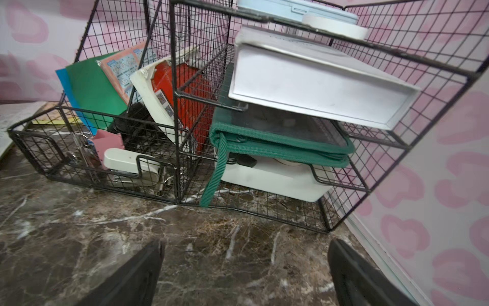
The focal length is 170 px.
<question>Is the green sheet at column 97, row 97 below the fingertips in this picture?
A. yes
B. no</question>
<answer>B. no</answer>
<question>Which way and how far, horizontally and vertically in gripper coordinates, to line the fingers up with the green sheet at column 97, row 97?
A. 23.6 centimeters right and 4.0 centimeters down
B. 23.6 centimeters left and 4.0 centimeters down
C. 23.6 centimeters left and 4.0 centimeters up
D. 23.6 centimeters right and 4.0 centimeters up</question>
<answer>C. 23.6 centimeters left and 4.0 centimeters up</answer>
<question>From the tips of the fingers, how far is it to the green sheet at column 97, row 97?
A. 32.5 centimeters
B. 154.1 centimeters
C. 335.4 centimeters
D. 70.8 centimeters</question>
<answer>A. 32.5 centimeters</answer>
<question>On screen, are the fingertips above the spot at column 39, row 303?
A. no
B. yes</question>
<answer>B. yes</answer>
